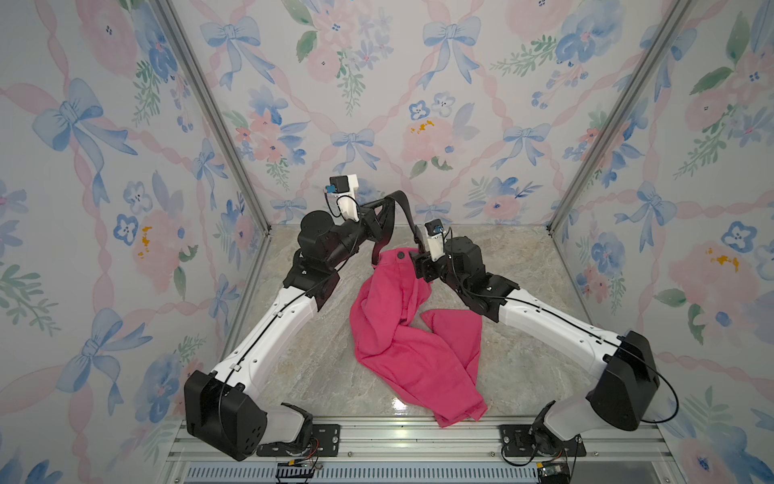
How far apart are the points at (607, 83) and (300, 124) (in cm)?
90.0
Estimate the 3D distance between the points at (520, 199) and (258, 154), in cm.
97.1
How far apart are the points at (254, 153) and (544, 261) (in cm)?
110.1
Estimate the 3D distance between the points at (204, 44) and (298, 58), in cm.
23.3
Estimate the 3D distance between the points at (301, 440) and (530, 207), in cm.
110.0
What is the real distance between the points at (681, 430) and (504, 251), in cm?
67.0
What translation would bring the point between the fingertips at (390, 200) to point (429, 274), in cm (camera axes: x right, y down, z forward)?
9.2, 16.7, 5.0
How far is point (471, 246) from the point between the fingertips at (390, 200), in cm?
20.7
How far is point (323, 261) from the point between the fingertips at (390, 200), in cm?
22.0
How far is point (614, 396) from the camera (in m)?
0.43
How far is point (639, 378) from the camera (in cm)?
47.0
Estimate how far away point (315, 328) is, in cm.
96.0
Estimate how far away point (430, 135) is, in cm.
97.0
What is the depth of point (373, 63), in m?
0.82
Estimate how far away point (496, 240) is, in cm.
120.0
